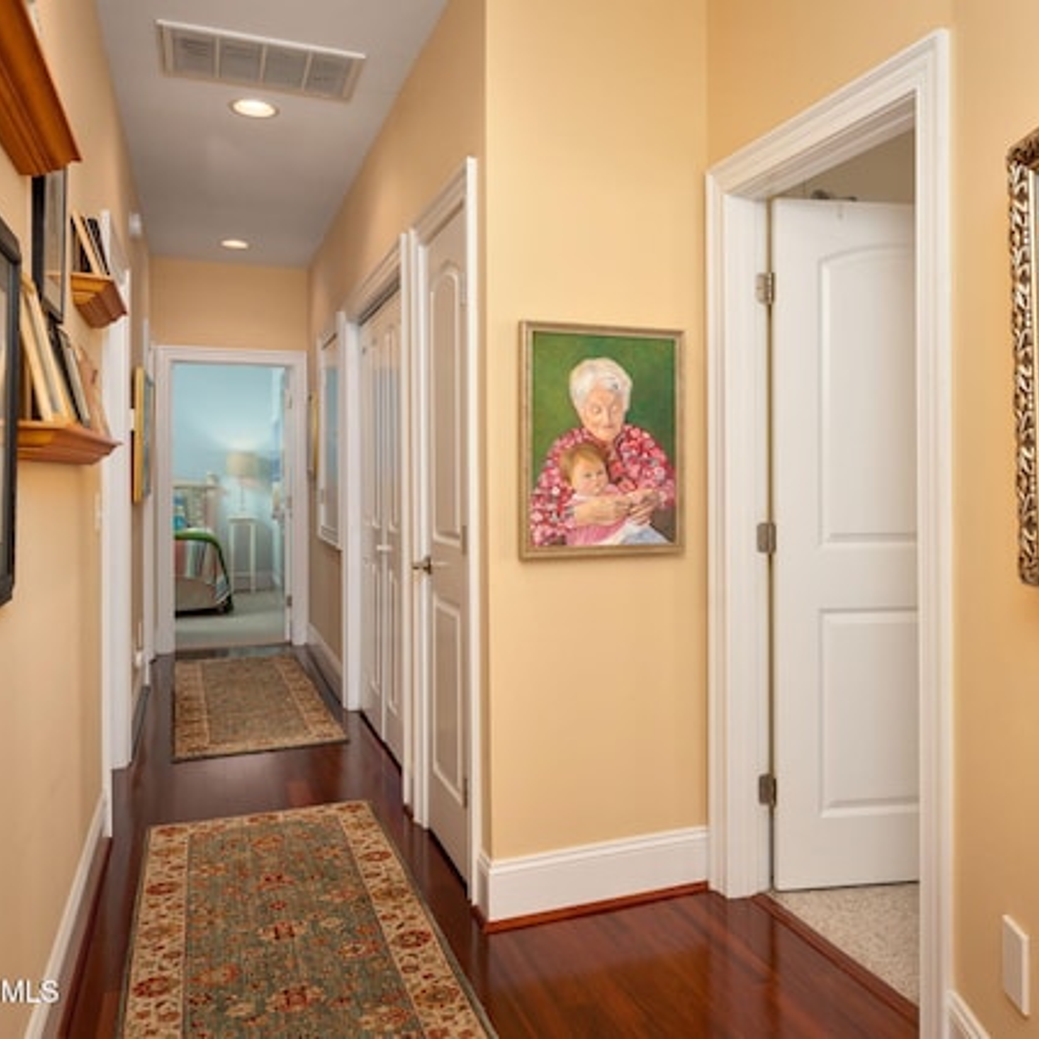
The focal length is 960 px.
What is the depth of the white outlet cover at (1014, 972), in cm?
165.4
